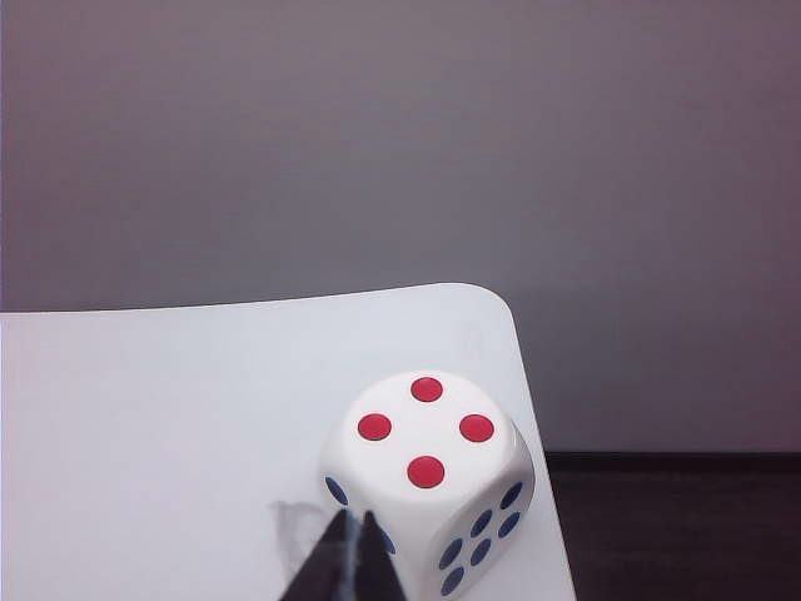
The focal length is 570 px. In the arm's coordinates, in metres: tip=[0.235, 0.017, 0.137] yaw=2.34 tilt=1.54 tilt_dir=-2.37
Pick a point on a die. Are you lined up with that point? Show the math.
Die: pixel (428, 481)
Where the gripper would land, going straight down: below the image
Error right in the image ≈ 0.010 m
Error up in the image ≈ 0.103 m
Image right, in the arm's axes = (cos(yaw), sin(yaw)) = (cos(2.34), sin(2.34)) = (-0.696, 0.718)
Image up, in the arm's axes = (-sin(yaw), cos(yaw)) = (-0.718, -0.696)
Move = error right × image right + error up × image up = 0.010 × (-0.696, 0.718) + 0.103 × (-0.718, -0.696) = (-0.081, -0.065) m
New position = tip + move = (0.235, 0.017) + (-0.081, -0.065) = (0.154, -0.048) m
Distance to move = √((-0.081)² + (-0.065)²) = 0.104 m
Lined up (within 0.02 m)? 0.104 ≥ 0.02, so no
